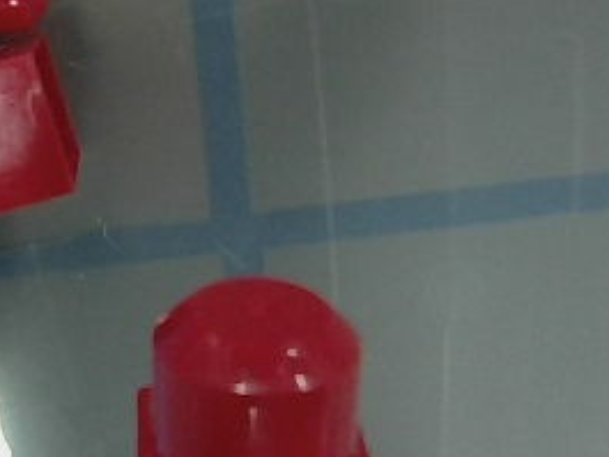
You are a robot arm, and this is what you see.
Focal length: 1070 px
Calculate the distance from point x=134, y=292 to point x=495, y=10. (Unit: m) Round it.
It comes to 0.11 m.
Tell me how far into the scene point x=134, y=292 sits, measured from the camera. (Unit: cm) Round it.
Roughly 26 cm from the viewpoint.
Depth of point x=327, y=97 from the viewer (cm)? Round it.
Somewhere near 26 cm.
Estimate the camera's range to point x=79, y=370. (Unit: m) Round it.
Depth: 0.26 m.
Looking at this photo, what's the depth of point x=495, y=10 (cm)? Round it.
The depth is 26 cm.
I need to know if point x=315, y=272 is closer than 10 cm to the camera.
no
